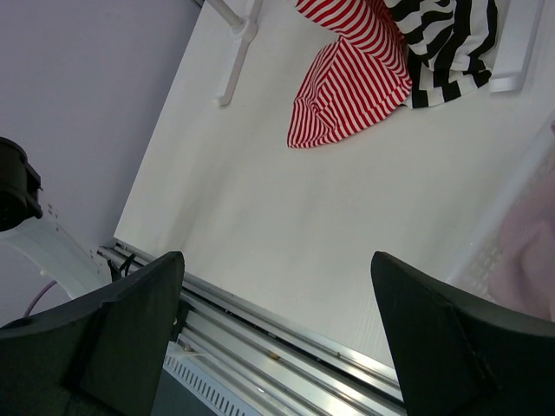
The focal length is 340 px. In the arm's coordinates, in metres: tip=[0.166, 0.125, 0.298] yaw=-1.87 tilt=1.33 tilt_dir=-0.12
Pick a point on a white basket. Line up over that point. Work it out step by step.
White basket: pixel (479, 256)
Going straight down, the gripper lands at: (438, 312)
Error right in the picture ≈ 0.050 m
Error up in the picture ≈ 0.053 m
Picture right, in the arm's axes = (cos(yaw), sin(yaw)) = (cos(-1.87), sin(-1.87)) = (-0.295, -0.956)
Picture up, in the arm's axes = (-sin(yaw), cos(yaw)) = (0.956, -0.295)
Move = error right × picture right + error up × picture up = 0.050 × (-0.295, -0.956) + 0.053 × (0.956, -0.295) = (0.036, -0.063) m
Target = tip + move = (0.166, 0.125) + (0.036, -0.063) = (0.202, 0.062) m
Distance to move = √(0.036² + (-0.063)²) = 0.073 m
Lined up to begin with (within 0.02 m)? 0.073 ≥ 0.02, so no
